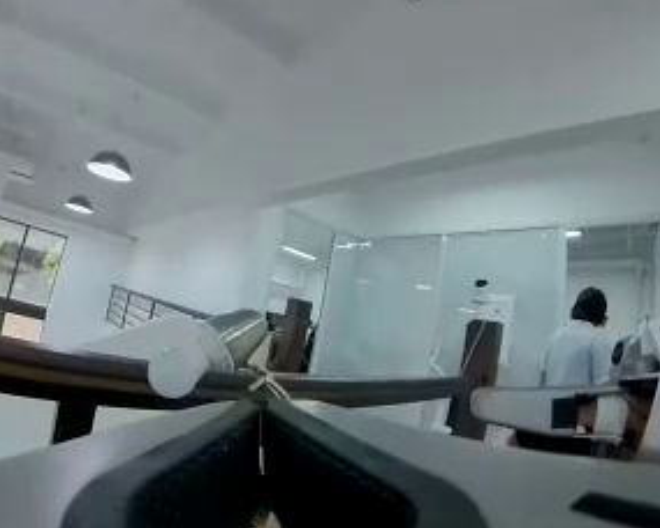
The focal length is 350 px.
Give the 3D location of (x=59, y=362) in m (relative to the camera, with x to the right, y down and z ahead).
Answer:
(-0.365, 0.146, 0.385)

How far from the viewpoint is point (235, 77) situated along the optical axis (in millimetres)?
3343

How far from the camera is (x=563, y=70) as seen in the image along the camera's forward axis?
146.2 centimetres

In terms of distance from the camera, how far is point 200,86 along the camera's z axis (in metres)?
3.44

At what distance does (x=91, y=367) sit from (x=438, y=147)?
1.95 m

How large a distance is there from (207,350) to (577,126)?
1796 millimetres

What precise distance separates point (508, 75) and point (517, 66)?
0.233ft

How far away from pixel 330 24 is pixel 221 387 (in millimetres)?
3182

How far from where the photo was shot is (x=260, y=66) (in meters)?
3.19

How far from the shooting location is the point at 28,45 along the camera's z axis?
8.290 feet

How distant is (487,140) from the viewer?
170.7 centimetres

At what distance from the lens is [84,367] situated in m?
0.41

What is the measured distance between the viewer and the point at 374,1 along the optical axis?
2429 millimetres

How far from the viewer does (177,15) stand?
2.53 metres

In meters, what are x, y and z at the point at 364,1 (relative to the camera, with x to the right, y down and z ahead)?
(0.364, -2.114, 2.433)

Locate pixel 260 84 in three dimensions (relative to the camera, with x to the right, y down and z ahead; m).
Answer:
(-0.704, -1.955, 3.444)
